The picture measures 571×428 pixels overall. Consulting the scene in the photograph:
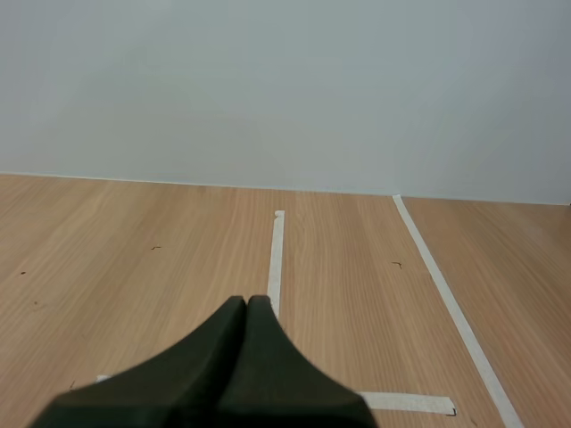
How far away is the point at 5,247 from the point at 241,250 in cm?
24.1

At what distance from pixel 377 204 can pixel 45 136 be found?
0.46m

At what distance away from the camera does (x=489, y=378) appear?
25.8cm

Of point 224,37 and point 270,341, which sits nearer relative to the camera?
point 270,341

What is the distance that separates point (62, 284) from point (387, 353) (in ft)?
0.96

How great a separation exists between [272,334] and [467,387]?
232mm

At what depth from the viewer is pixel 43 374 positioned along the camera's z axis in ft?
0.79

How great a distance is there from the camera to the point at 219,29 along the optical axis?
1.256ft

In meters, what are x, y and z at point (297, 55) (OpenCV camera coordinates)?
(0.009, -0.186, 0.397)

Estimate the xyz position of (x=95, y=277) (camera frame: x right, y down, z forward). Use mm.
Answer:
(-183, 57, 324)

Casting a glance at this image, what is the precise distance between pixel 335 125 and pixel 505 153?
0.769 feet

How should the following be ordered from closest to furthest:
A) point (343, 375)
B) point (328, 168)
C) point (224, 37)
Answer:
point (343, 375) < point (224, 37) < point (328, 168)

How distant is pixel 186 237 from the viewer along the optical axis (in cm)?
38.6

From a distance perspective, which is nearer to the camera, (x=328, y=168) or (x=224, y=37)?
(x=224, y=37)

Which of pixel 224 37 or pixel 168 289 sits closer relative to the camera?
pixel 168 289

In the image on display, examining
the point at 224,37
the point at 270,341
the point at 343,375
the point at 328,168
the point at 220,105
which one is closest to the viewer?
the point at 270,341

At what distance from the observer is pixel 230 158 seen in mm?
470

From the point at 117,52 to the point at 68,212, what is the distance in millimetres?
199

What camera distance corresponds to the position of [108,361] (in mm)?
252

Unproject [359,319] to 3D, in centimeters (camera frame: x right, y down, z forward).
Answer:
(6.0, 8.9, 30.0)

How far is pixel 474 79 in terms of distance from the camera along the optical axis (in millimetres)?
410

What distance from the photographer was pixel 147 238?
1.248 feet

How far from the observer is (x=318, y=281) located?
1.109 ft
